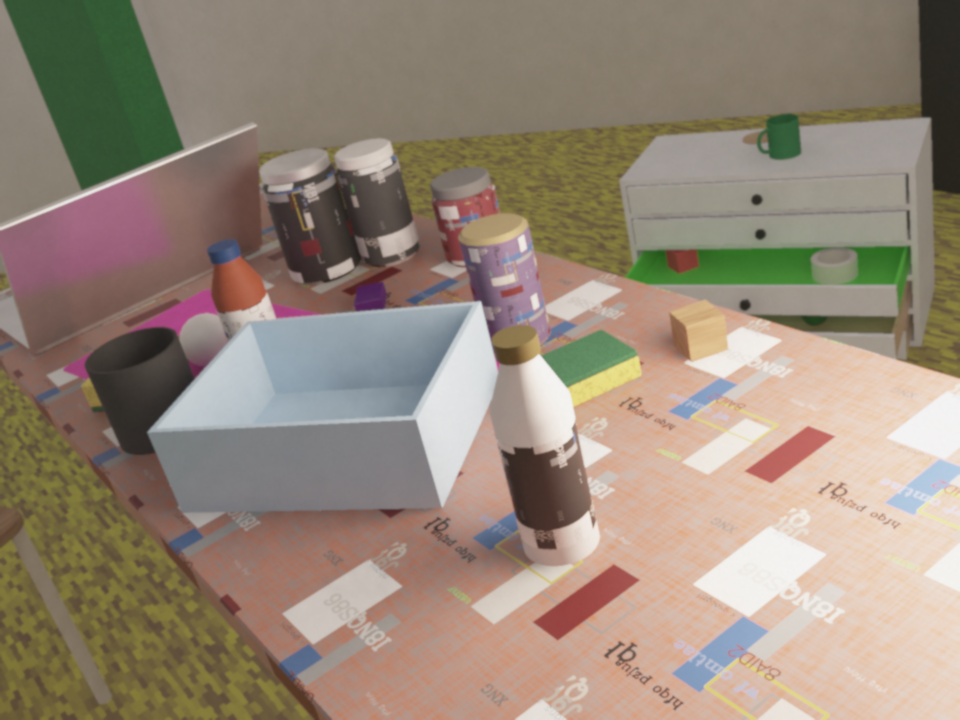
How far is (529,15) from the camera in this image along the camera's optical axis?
4603 mm

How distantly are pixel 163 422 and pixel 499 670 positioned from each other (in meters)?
0.376

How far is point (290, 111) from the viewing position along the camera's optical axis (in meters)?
5.411

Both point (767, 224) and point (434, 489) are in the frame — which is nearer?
point (434, 489)

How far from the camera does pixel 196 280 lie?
4.610ft

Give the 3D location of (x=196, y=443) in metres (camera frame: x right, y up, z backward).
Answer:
(-0.229, -0.067, -0.868)

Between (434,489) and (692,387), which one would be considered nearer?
(434,489)

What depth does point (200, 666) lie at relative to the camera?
7.152 feet

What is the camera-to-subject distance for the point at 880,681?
600 mm

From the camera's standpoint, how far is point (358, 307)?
1182 millimetres

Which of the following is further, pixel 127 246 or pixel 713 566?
pixel 127 246

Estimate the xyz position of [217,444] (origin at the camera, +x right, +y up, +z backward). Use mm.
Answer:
(-210, -68, -862)

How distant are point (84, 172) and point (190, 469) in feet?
8.804

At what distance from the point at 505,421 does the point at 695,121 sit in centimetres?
405.0

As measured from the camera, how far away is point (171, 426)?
0.898 metres

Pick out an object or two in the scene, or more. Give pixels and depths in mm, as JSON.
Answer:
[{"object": "jar", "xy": [461, 205], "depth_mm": 1199}, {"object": "can", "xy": [504, 273], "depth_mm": 986}]

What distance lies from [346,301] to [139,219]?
0.882ft

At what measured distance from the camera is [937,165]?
10.966ft
